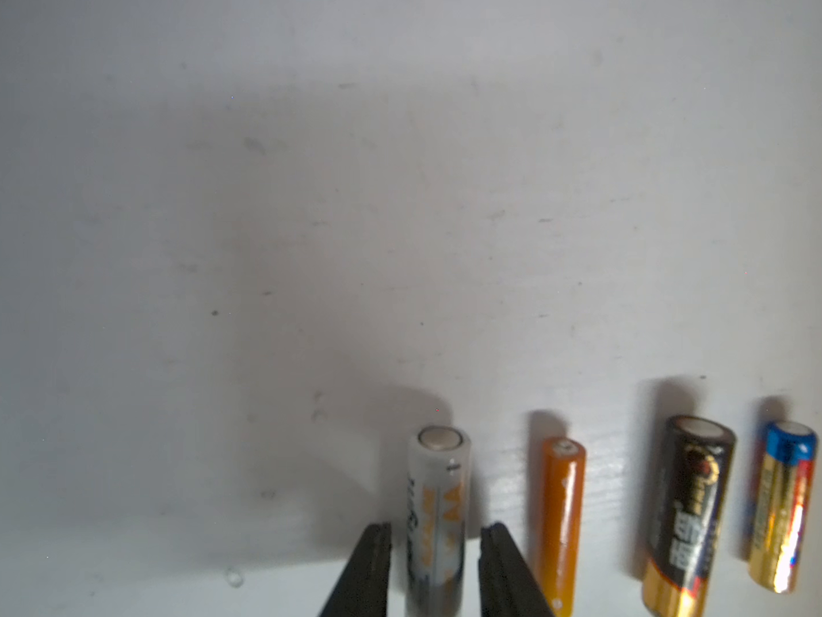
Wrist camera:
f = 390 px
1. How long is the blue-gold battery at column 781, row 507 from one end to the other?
about 4.4 centimeters
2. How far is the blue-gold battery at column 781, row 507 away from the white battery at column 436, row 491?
about 9.1 centimeters
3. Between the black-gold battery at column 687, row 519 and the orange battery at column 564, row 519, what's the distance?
about 2.9 centimeters
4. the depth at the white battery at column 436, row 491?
about 8.0 centimeters
